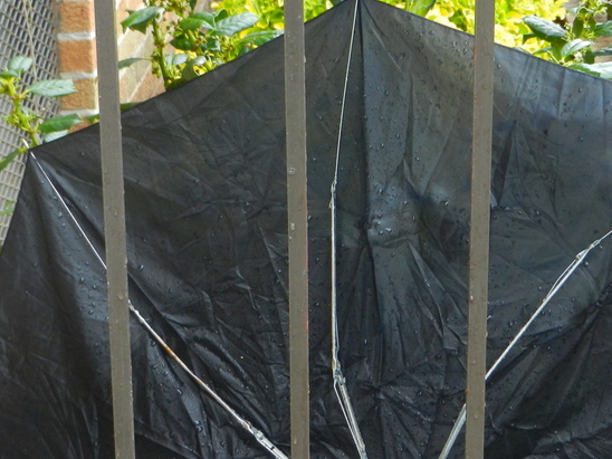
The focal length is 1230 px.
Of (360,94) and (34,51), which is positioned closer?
(360,94)

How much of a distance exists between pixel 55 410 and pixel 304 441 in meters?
0.55

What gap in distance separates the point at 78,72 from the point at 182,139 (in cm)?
186

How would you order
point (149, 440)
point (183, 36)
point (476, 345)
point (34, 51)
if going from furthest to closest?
point (34, 51) → point (183, 36) → point (149, 440) → point (476, 345)

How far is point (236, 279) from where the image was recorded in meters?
1.66

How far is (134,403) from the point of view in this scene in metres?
1.66

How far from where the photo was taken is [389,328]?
164 cm

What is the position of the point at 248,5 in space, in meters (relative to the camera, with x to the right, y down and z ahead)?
(-0.15, -0.58, 3.19)

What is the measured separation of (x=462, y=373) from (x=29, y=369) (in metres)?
0.57

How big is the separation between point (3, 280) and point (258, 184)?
37 centimetres

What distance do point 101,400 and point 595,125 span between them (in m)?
0.76

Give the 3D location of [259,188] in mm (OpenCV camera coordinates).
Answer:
(-64, -57, 1711)

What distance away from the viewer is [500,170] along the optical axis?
169cm

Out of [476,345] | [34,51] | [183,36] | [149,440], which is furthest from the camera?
[34,51]

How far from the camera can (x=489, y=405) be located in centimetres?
159

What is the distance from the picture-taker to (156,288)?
1.69 meters

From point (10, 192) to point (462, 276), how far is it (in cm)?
184

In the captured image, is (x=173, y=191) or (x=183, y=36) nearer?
(x=173, y=191)

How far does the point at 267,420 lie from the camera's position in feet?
5.38

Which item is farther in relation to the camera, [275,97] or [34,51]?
[34,51]

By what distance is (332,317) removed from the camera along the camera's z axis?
1668mm

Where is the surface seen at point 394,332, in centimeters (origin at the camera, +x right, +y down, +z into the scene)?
(12, 14, 163)

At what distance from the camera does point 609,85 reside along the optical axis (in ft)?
5.47
